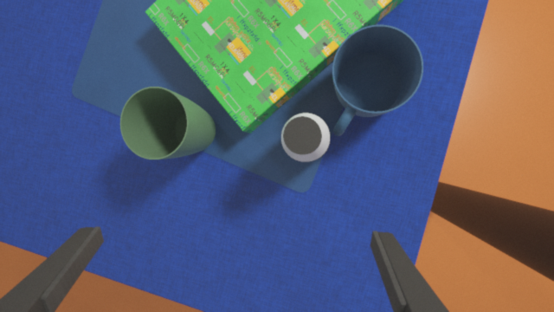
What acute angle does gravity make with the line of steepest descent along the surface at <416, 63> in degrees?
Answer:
2 degrees
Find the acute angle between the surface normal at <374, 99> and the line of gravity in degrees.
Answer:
0 degrees
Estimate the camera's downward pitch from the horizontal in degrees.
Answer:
81 degrees
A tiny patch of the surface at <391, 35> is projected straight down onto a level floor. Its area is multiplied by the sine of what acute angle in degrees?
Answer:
2 degrees
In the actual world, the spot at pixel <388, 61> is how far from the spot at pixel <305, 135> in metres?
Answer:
0.155 metres
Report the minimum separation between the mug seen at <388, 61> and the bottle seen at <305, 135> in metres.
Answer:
0.004 metres
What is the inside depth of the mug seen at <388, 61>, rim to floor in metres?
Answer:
0.067 metres
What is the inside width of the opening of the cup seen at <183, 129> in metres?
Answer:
0.062 metres
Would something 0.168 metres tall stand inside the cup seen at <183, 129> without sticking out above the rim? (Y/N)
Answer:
N
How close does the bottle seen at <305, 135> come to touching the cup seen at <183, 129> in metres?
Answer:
0.080 metres
